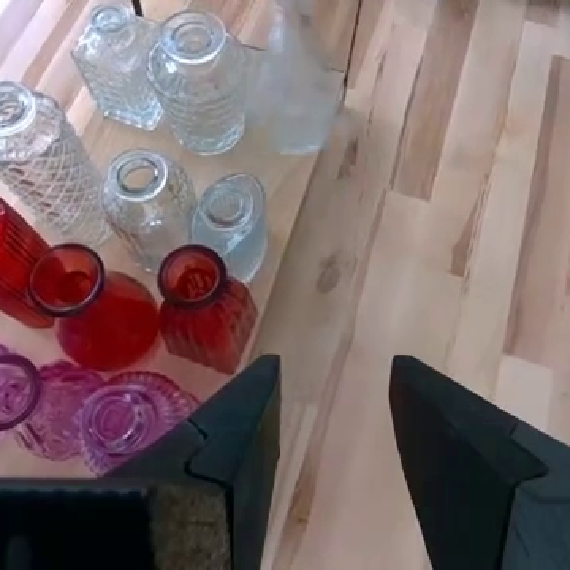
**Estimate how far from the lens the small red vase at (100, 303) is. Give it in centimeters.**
30.3cm

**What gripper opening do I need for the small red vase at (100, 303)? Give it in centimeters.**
5.6cm

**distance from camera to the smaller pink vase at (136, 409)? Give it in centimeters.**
24.2cm

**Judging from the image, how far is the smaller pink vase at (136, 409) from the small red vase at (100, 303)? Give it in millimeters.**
88mm

